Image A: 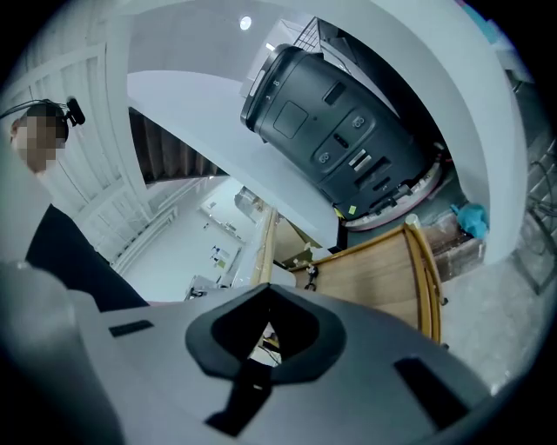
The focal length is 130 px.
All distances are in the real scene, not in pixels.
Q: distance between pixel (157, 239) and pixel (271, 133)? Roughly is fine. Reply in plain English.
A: The estimated distance from pixel (271, 133) to pixel (157, 239) is 122 inches.
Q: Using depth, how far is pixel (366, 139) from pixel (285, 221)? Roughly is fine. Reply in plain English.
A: Between pixel (366, 139) and pixel (285, 221), the distance is 25 inches.
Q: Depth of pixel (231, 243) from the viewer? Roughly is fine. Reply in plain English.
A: Pixel (231, 243) has a depth from the camera of 119 inches.
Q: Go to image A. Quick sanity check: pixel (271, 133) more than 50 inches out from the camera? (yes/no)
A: No
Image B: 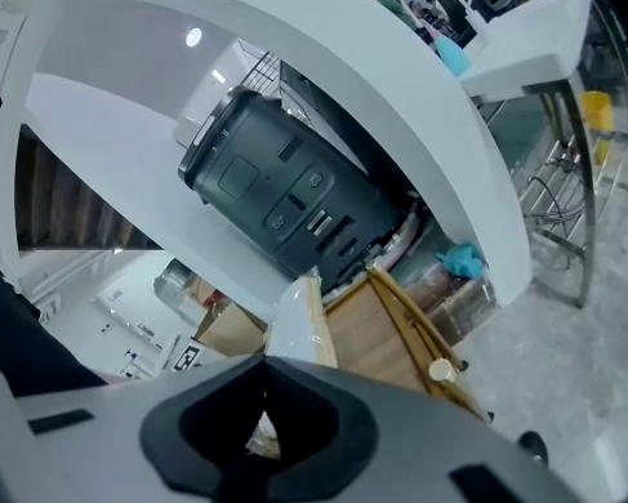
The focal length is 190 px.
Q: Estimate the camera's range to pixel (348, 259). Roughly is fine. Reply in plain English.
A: In this image, the depth of pixel (348, 259) is roughly 36 inches.
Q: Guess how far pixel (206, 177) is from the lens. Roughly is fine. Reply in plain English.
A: Looking through the camera, pixel (206, 177) is about 28 inches away.
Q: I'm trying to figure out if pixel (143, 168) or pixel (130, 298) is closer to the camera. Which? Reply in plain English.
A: In the comparison between pixel (143, 168) and pixel (130, 298), the closer to the camera is pixel (143, 168).
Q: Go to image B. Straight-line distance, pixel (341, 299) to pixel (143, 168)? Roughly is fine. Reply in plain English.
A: Measured in 3D, the distance from pixel (341, 299) to pixel (143, 168) is 50 inches.
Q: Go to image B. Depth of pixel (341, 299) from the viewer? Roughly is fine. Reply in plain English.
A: The photo places pixel (341, 299) at a depth of 17 inches.
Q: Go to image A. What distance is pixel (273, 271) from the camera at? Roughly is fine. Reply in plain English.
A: The distance from the camera to pixel (273, 271) is 19 inches.
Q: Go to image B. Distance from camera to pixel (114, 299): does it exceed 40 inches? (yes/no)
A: Yes
